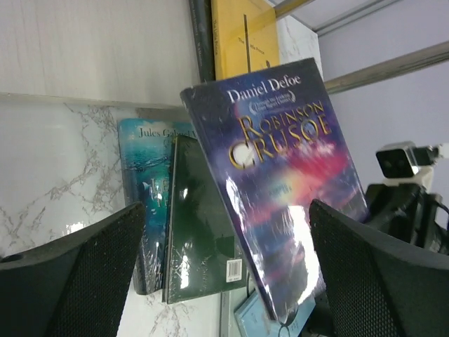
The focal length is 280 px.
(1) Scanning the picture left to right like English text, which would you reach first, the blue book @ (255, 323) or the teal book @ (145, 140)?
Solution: the teal book
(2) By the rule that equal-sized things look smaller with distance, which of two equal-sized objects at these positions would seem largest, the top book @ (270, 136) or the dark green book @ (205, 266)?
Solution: the top book
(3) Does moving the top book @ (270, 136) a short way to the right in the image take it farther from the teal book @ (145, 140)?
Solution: yes
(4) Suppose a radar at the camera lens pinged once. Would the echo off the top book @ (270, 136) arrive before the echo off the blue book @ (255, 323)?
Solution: yes
